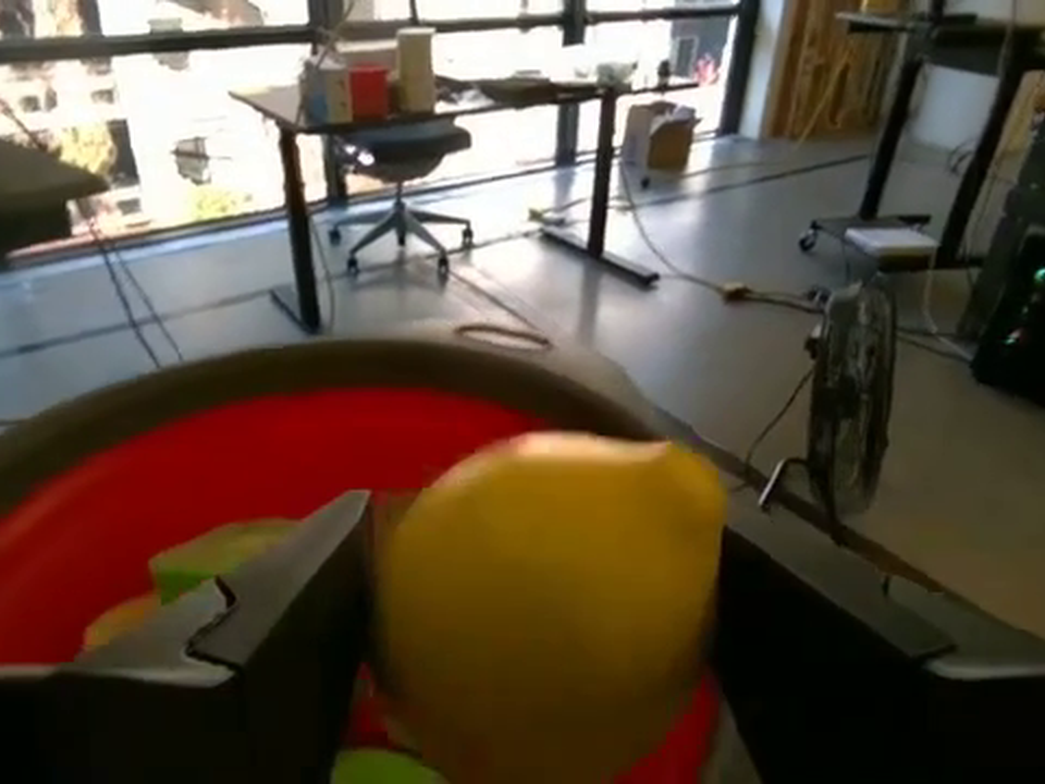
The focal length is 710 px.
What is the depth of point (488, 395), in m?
0.230
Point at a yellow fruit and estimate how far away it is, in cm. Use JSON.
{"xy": [545, 571], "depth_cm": 7.7}
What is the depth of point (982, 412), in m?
2.095
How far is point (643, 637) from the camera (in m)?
0.077
